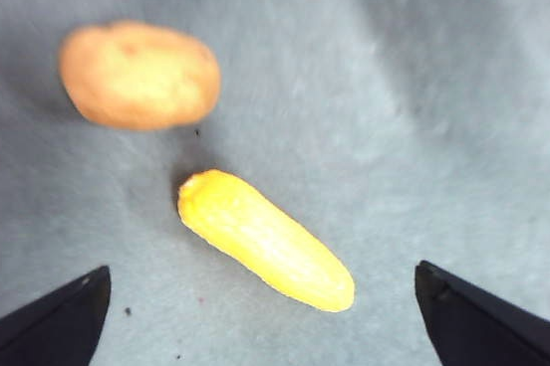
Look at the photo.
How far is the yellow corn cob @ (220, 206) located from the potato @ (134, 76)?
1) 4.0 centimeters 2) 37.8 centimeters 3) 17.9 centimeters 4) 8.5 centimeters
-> 4
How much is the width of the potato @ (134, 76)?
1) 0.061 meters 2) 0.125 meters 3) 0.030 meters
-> 1
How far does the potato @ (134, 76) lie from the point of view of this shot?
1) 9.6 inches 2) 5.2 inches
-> 1
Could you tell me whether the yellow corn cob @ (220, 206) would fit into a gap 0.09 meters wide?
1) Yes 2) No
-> 1
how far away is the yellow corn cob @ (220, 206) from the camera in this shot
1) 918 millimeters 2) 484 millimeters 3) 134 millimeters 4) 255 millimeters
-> 4
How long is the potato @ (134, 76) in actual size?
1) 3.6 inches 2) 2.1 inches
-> 1
